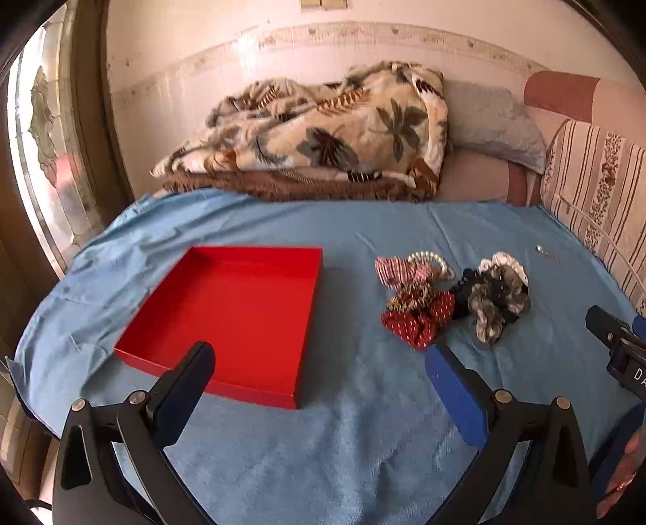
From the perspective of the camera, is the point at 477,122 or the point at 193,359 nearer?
the point at 193,359

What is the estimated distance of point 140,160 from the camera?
2.985ft

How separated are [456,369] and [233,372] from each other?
23.1 centimetres

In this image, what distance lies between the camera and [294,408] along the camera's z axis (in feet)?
0.683

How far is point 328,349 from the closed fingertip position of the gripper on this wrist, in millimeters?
149

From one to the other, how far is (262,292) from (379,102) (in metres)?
0.519

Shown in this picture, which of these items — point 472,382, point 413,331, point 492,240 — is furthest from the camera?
point 492,240

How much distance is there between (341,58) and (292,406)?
0.962 meters

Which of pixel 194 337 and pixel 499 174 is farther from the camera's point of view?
pixel 499 174

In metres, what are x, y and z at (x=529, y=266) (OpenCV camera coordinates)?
(0.400, -0.009, 0.351)

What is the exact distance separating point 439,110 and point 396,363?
1.819 feet

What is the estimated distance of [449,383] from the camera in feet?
0.259

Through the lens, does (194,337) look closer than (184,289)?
Yes

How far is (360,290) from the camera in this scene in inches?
13.66

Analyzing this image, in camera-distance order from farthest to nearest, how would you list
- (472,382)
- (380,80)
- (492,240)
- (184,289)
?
1. (380,80)
2. (492,240)
3. (184,289)
4. (472,382)

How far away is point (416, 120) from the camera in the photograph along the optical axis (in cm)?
49.0

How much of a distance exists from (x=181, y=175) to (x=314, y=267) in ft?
2.082

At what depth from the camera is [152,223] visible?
57.1 cm

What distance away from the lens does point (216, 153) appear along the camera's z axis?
1.926ft

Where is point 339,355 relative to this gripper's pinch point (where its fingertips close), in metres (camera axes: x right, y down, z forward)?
(0.020, 0.058, 0.132)

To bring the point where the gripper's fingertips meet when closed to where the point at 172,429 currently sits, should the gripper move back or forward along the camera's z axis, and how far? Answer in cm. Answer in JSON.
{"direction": "back", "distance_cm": 7.1}

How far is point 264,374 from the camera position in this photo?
24.3 cm

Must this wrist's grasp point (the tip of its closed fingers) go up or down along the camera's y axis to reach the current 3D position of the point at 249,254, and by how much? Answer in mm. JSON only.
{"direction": "up", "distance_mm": 62}

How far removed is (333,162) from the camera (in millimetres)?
541

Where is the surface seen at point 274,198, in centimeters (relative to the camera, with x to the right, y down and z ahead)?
(-12.2, -19.1, 62.5)

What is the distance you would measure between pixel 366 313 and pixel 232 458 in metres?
0.230

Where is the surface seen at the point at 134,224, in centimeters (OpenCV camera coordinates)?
(-54.6, -13.7, 56.6)
